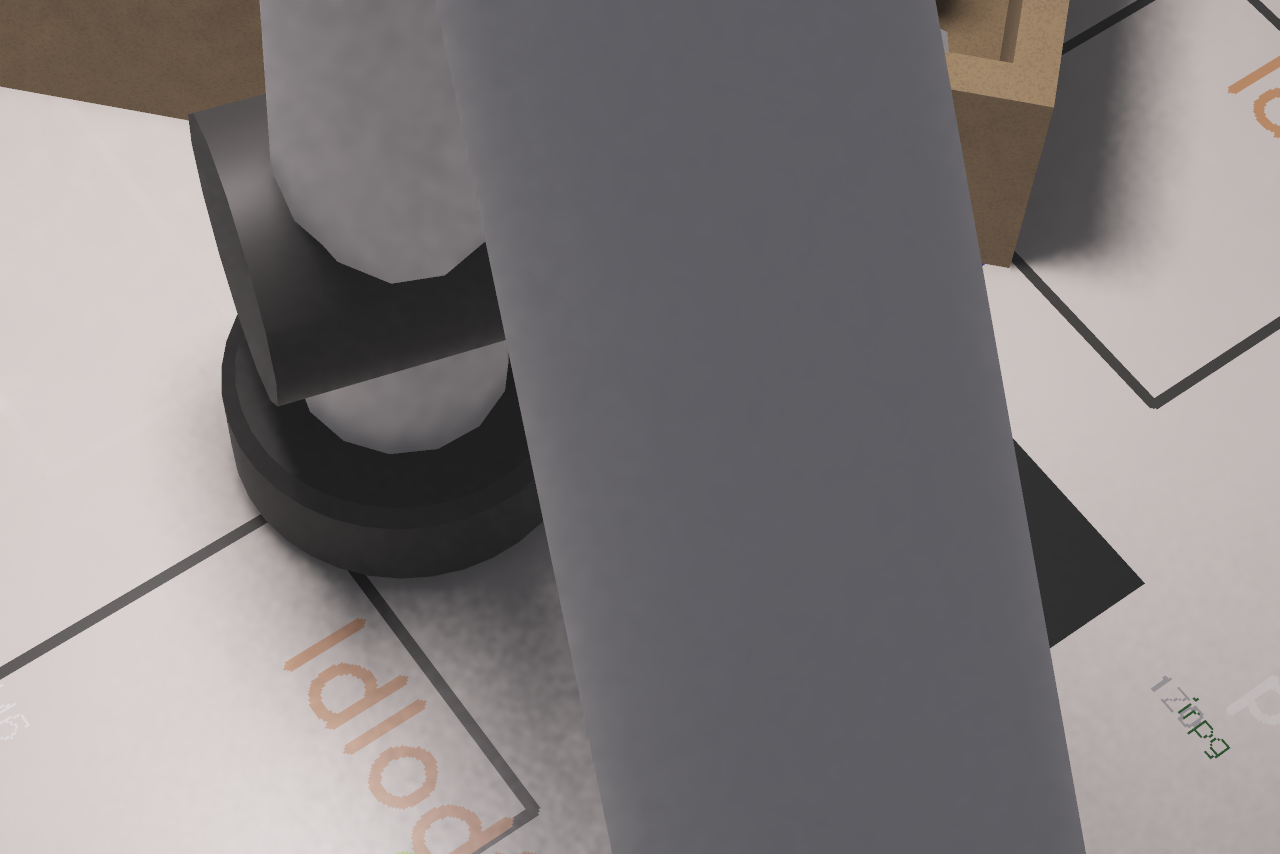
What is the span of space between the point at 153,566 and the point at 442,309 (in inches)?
5.33

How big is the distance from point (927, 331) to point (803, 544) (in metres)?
0.03

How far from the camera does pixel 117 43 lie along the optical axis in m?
0.75

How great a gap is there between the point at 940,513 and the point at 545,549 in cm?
41.9

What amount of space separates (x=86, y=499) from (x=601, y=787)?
42.3 cm

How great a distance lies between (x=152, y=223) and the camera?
2.467ft

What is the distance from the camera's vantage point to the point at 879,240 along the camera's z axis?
0.28 m

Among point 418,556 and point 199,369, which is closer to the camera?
point 418,556

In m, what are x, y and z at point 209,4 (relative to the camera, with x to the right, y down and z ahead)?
(-0.118, -0.116, 0.722)

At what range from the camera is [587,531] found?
11.54 inches

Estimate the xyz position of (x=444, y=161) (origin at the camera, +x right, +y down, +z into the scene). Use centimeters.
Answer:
(-4.1, -5.5, 54.7)

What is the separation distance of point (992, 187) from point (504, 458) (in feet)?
0.52

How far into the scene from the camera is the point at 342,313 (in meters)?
0.60

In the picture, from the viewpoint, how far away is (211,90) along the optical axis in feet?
2.48

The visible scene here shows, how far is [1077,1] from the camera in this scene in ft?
2.64

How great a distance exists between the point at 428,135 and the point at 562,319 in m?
0.25

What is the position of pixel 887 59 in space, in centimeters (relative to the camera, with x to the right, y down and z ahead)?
(2.7, -4.0, 28.3)

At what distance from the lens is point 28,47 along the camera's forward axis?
0.76 m

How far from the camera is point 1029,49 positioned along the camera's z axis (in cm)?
70.0

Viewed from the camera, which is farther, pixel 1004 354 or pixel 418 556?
pixel 1004 354

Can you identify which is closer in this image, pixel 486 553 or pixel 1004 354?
pixel 486 553
